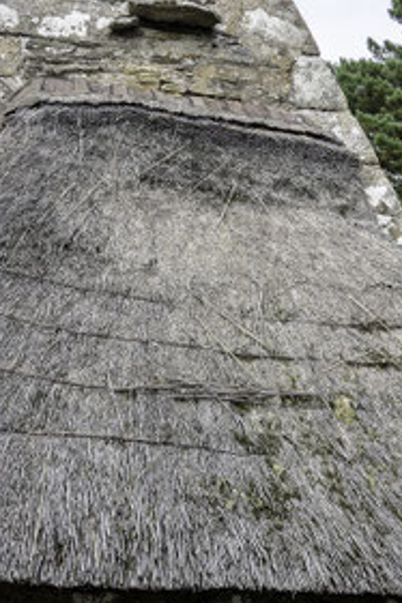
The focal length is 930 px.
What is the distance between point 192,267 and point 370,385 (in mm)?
952

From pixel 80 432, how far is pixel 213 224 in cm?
158

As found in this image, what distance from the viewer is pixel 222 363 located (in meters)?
3.75

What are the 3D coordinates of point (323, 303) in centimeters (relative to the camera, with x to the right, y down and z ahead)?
(56, 1, 427)

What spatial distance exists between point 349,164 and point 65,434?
2716mm

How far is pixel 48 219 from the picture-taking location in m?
4.16

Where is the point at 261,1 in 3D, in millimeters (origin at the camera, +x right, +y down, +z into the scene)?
(367, -1844, 5956)

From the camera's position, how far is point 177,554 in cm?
298

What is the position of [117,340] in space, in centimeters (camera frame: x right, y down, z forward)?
(-33, 16, 369)

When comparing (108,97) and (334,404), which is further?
(108,97)

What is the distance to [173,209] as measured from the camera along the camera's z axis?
450cm

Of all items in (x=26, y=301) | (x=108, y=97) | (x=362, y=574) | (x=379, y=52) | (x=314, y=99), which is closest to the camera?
(x=362, y=574)

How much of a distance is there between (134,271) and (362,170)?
208cm

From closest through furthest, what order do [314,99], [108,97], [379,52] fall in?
[108,97] < [314,99] < [379,52]

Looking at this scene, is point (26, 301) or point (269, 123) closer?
point (26, 301)

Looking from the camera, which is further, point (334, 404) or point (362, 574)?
point (334, 404)

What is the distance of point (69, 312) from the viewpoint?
3.76 meters

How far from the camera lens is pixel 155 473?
321 centimetres

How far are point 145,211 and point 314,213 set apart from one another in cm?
99

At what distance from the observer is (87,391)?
3435 millimetres

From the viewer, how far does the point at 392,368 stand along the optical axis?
13.2ft

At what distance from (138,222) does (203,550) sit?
1804 mm

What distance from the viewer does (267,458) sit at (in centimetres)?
343
